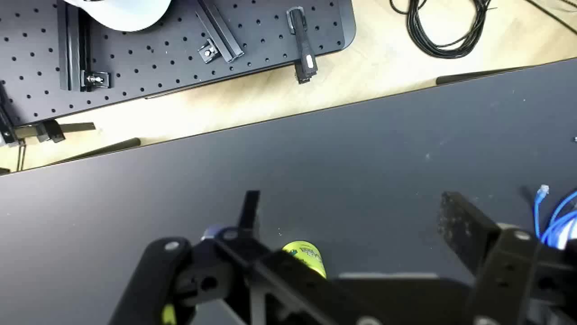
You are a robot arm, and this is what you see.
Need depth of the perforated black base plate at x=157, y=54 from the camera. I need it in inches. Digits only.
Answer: 21.9
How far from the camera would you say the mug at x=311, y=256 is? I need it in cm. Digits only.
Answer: 58.9
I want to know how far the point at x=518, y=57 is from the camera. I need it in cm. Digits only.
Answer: 138.3
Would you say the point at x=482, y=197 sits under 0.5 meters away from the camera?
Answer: No
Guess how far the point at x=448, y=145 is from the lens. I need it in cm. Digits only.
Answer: 61.3
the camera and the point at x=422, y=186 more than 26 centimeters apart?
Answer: Yes
